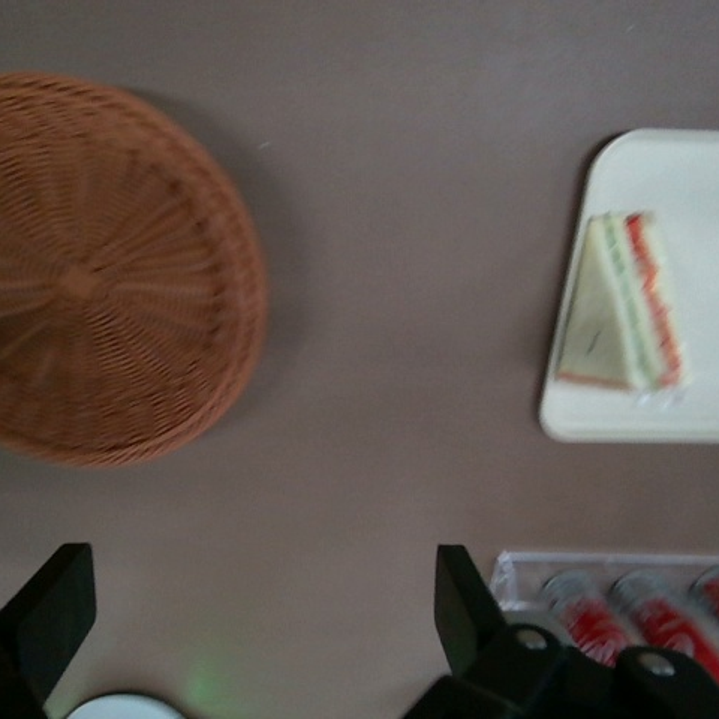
the reddish-brown woven wicker basket located at (62, 267) horizontal side vs hand: left
end effector to the reddish-brown woven wicker basket located at (62, 267) axial (m): 0.309
Cam-frame fingertip up/down to face the reddish-brown woven wicker basket located at (62, 267): up
